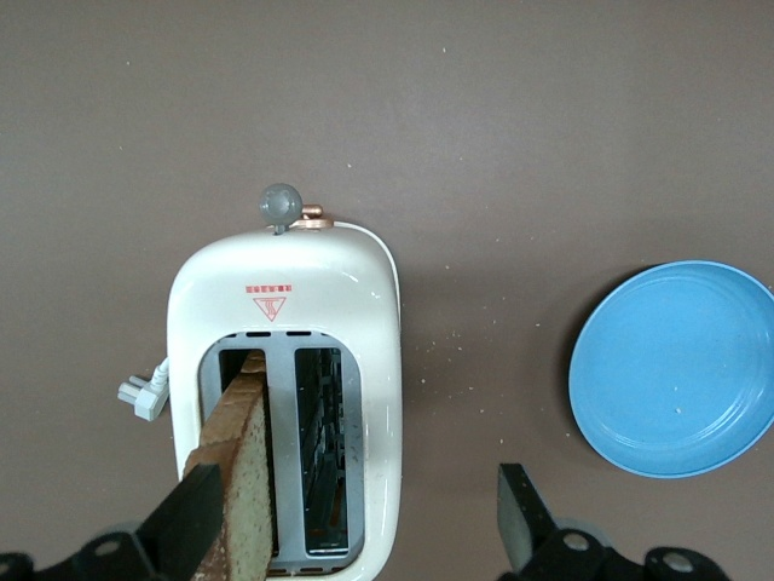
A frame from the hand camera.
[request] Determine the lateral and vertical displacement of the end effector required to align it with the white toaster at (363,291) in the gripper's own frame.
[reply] left by 0.5 centimeters; up by 5.7 centimeters
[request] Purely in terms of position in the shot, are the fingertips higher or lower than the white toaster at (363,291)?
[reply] lower
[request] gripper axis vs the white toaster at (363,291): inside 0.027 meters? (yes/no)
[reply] no
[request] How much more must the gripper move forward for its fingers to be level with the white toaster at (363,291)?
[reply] 9.1 centimeters
